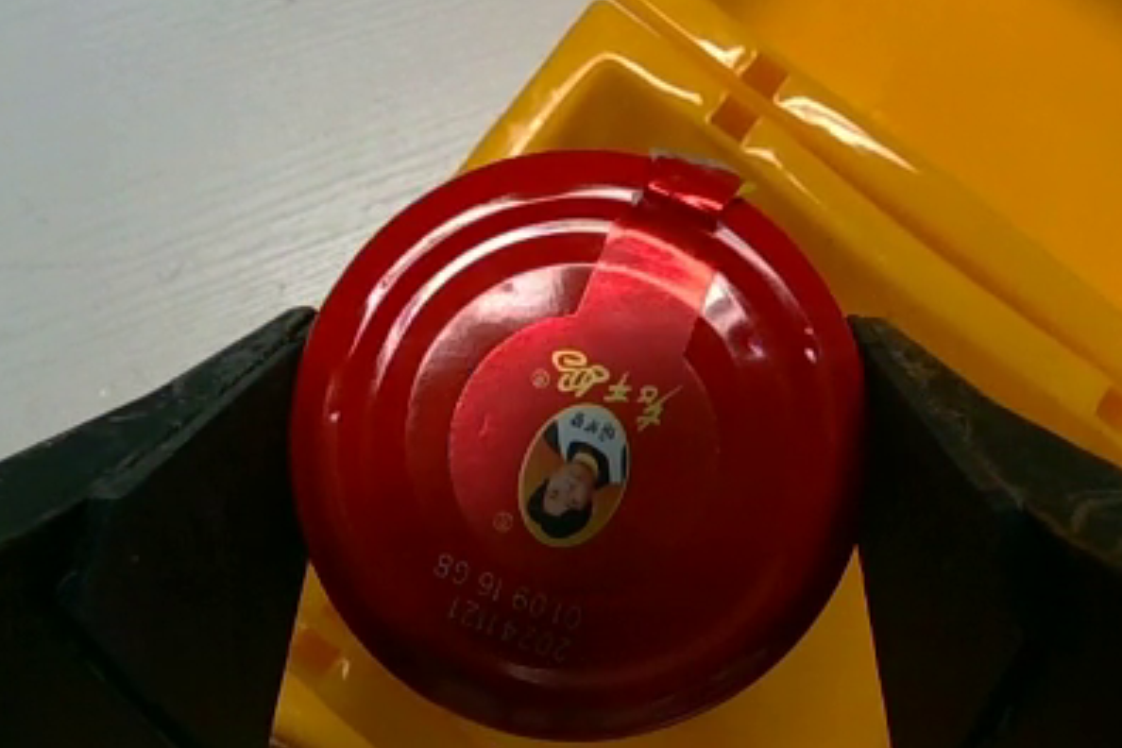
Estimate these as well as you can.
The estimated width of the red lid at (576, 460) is 0.062 m.
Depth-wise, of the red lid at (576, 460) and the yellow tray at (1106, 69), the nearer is the red lid.
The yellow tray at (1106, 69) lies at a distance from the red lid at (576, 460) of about 0.225 m.
